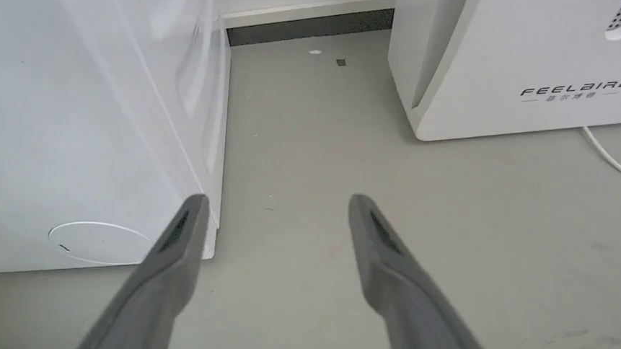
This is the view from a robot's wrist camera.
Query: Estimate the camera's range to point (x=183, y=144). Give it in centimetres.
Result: Depth: 33.8 centimetres.
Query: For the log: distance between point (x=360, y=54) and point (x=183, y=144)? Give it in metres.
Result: Roughly 0.508 metres.
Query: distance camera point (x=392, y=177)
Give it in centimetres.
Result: Around 54.9 centimetres.
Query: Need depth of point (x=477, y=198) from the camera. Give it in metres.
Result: It's about 0.523 metres away.
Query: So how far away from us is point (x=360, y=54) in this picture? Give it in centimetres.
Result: It's 74.0 centimetres away.
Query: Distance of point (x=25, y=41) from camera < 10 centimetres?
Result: No.
